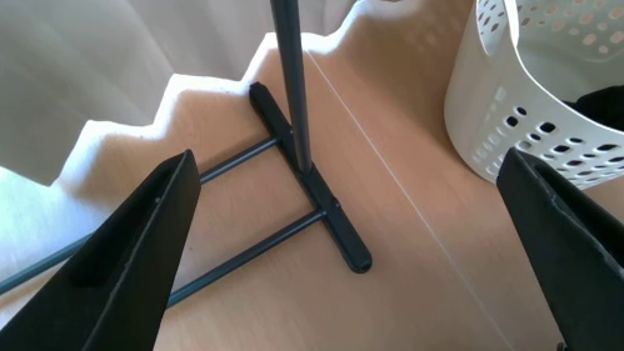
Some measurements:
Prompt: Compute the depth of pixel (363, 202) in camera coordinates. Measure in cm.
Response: 72.5 centimeters

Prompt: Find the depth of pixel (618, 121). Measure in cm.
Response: 59.1 centimeters

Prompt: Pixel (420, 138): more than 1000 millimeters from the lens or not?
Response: No

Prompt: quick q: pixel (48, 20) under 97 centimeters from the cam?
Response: Yes

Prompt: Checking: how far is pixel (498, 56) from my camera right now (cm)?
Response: 45.6 centimeters

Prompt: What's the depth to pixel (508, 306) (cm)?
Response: 65.9 centimeters

